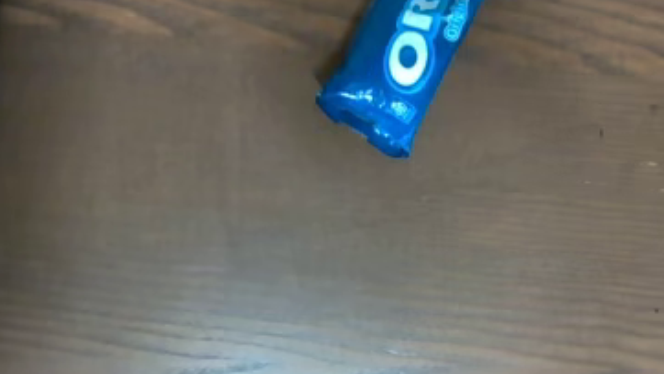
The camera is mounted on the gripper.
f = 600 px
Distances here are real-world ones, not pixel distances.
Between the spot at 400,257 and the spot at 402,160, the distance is 2.3 inches.
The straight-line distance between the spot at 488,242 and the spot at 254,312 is 5.6 inches.
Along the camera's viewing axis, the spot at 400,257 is 13.7 inches out.
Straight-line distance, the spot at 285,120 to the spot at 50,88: 5.1 inches.
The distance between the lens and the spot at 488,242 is 13.7 inches.
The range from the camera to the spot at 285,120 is 13.9 inches.
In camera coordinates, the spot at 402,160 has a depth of 13.9 inches.
